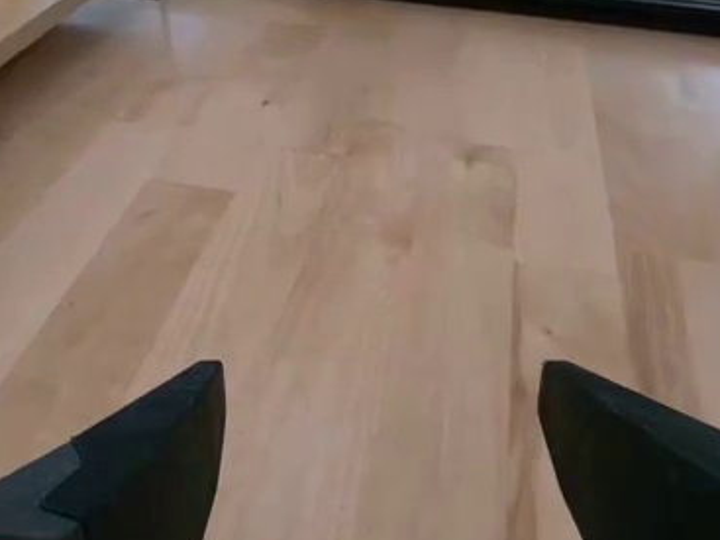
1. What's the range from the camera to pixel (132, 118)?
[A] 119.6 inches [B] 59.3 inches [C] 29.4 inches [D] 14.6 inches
D
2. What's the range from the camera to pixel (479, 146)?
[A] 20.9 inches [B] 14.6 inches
B
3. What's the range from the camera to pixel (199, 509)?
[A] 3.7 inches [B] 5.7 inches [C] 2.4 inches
A
